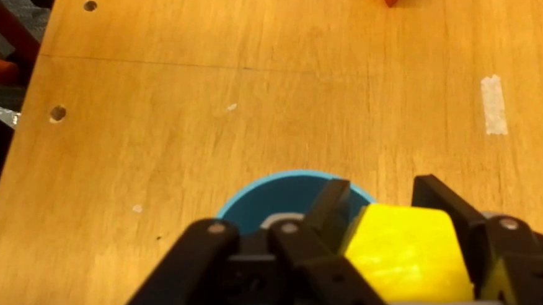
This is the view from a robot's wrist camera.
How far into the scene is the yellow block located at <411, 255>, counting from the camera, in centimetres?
It's roughly 12.4 cm from the lens.

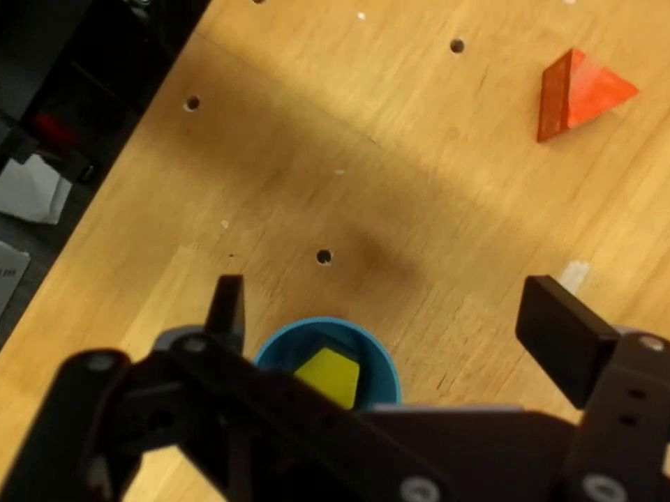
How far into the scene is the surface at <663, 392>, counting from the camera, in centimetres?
It's roughly 9.8 cm from the lens.

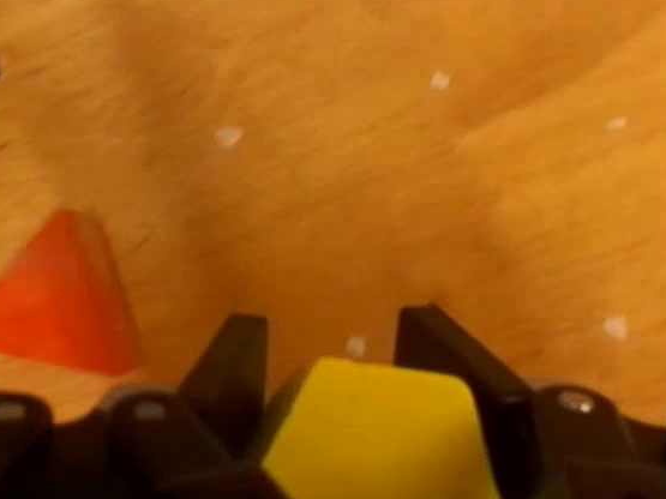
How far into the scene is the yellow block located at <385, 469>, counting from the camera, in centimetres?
It's roughly 13.1 cm from the lens.

